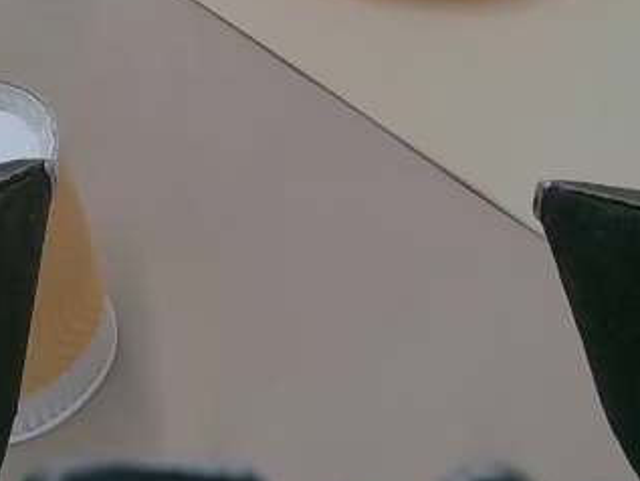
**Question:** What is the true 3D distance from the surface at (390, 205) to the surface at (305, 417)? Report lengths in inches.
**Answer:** 3.9 inches

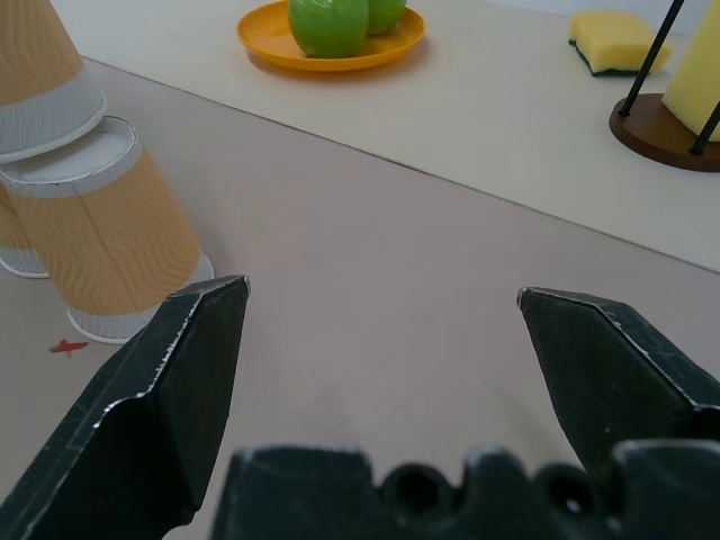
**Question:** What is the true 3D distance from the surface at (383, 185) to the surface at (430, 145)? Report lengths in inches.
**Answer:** 2.5 inches

